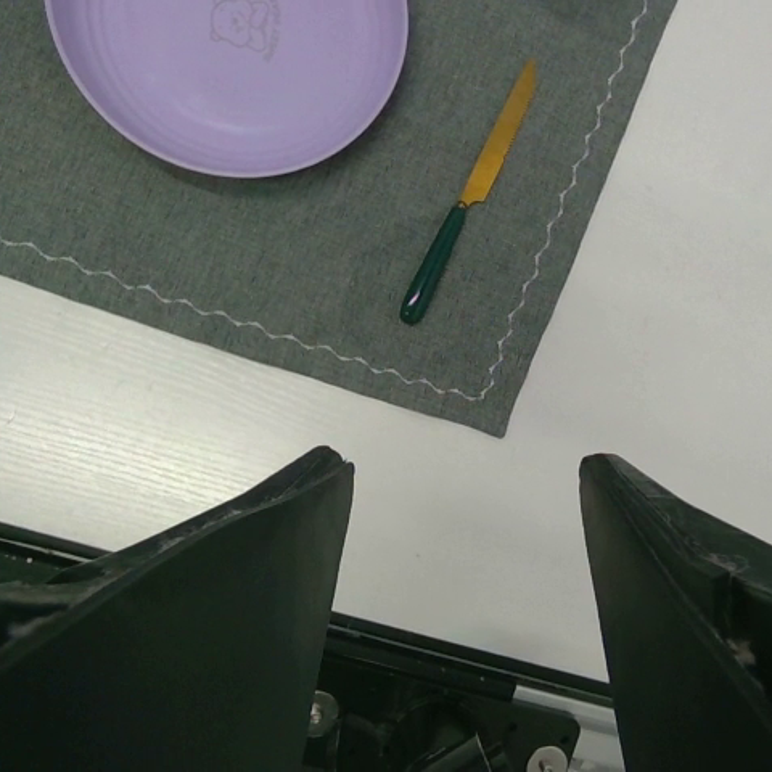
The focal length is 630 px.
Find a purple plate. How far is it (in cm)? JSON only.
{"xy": [229, 87], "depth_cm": 38.1}
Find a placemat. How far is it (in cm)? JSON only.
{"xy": [287, 272], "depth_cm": 39.5}
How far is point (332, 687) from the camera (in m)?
0.408
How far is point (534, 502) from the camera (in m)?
0.432
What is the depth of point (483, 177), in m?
0.416
